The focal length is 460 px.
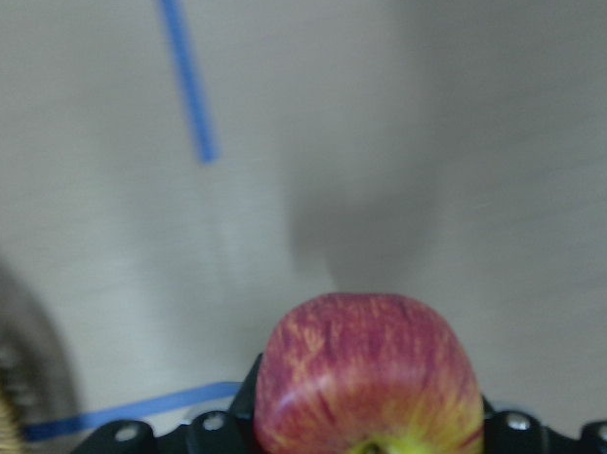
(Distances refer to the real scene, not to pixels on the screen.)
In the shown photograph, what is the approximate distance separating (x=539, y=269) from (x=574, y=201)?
3.8 cm

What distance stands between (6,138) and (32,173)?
2.1cm

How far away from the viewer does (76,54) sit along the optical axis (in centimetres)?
22.4

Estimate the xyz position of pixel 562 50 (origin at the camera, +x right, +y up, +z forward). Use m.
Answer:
(0.122, 0.083, 0.211)

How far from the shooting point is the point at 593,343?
23.7 cm

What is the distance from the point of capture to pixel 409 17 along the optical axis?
212mm

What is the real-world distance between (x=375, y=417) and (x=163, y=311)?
0.563 ft

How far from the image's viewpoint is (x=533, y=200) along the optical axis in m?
0.225

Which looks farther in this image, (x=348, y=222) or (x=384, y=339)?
(x=348, y=222)

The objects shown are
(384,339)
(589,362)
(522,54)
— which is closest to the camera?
(384,339)

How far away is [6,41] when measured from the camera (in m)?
0.225

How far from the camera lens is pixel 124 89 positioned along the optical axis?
22.6 centimetres

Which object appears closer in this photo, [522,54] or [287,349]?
[287,349]

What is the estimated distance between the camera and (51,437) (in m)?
0.262

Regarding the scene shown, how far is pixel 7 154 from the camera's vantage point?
9.30 inches

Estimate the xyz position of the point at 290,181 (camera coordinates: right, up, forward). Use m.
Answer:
(-0.007, 0.023, 0.230)

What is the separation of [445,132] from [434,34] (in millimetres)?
46

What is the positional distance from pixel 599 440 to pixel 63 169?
0.805ft

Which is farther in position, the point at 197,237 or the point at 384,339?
the point at 197,237

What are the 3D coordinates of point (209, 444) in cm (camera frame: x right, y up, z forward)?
(-2.1, -4.8, 10.0)

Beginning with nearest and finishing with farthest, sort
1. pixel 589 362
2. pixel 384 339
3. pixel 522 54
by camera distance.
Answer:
pixel 384 339 → pixel 522 54 → pixel 589 362

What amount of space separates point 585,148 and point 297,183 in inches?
5.60

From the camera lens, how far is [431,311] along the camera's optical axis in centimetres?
12.2
